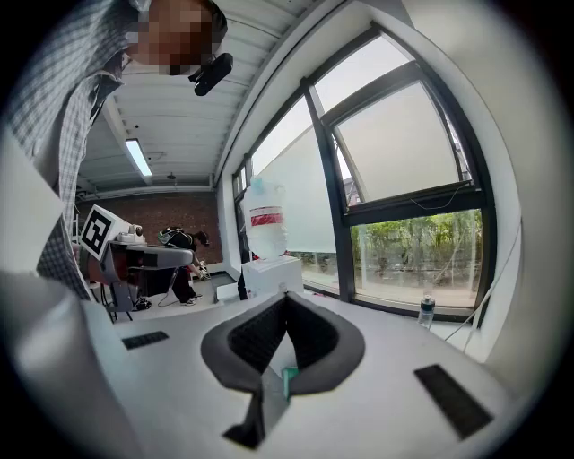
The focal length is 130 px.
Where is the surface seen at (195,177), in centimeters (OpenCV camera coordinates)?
(-244.9, -133.2, 311.7)

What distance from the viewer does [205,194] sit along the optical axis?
3.38m

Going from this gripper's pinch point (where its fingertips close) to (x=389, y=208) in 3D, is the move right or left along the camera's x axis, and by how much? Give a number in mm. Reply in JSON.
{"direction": "right", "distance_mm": 607}

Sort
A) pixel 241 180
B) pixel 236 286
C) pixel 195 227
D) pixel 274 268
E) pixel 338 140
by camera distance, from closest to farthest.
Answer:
pixel 274 268
pixel 338 140
pixel 236 286
pixel 241 180
pixel 195 227

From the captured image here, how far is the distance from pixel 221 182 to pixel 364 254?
10.418 ft

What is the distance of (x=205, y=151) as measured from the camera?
224.5cm

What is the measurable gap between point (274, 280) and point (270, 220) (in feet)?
1.06

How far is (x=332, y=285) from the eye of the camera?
1.19 m

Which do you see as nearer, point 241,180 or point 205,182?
point 241,180

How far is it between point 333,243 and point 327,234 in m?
0.09

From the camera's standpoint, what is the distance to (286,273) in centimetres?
73.0

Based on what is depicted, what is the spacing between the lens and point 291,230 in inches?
61.77

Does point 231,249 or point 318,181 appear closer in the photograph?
point 318,181

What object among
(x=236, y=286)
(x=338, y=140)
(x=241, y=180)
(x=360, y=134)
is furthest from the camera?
(x=241, y=180)

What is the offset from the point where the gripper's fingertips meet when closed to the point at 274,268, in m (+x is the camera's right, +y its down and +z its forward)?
(-0.053, 0.162, 0.584)

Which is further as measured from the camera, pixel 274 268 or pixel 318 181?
pixel 318 181

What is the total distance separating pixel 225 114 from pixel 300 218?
6.174ft

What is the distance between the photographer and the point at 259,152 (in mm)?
2017

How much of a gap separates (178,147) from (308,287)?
3095 mm

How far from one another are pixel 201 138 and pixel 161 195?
6.707 ft

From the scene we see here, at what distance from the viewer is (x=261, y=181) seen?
2.507 feet

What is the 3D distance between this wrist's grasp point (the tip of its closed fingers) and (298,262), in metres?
0.70

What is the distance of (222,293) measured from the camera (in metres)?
1.31

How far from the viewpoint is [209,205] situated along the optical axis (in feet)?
11.24

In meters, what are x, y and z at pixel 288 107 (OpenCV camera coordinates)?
(0.023, -1.439, 1.303)

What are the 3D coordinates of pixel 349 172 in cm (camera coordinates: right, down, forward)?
(51.1, -44.8, 100.0)

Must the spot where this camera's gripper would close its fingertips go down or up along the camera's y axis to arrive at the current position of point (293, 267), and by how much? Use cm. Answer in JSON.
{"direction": "down", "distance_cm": 17.9}
